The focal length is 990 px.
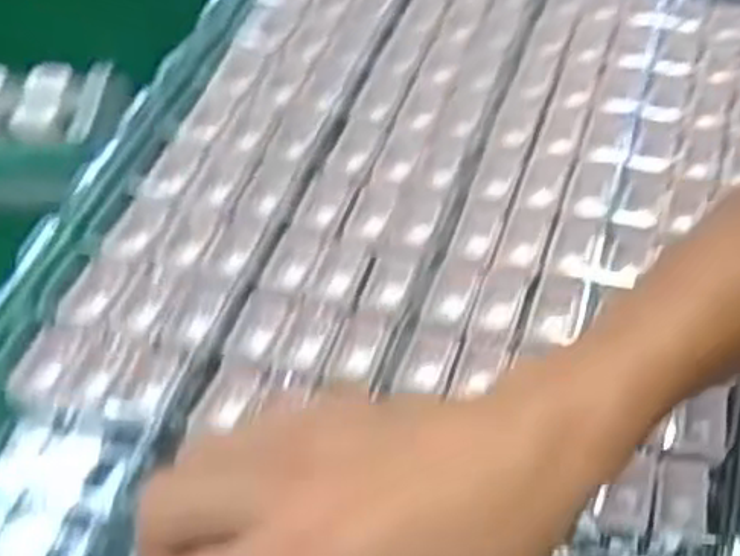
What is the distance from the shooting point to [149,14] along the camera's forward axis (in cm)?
142.1

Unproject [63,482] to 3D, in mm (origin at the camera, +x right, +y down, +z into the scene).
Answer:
(-126, 88, 443)

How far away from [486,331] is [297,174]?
0.447ft

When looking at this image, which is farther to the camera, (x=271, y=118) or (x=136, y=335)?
(x=271, y=118)

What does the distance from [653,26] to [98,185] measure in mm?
327

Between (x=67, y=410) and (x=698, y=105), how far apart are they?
1.212 ft

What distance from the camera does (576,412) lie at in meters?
0.303

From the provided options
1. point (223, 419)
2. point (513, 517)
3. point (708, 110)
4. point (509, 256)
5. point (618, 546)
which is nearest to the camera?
point (513, 517)

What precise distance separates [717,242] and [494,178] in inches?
7.95

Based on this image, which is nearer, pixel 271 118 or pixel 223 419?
pixel 223 419

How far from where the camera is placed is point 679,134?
0.540m

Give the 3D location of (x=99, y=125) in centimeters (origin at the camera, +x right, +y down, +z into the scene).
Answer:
(-13.3, -7.5, 56.2)

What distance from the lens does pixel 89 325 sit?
0.480 meters

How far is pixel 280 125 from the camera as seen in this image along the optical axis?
56.4 cm

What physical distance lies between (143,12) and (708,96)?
3.298ft

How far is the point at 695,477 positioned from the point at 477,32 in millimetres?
328

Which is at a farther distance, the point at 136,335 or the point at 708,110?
the point at 708,110

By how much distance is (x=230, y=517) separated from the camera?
30.9cm

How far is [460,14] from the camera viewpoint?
629 mm

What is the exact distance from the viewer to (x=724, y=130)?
1.761 ft

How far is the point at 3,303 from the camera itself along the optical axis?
1.560 ft

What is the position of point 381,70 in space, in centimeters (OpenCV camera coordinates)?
(1.0, -11.7, 59.8)

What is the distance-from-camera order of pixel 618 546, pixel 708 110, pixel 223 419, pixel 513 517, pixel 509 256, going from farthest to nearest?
pixel 708 110 > pixel 509 256 > pixel 223 419 > pixel 618 546 > pixel 513 517
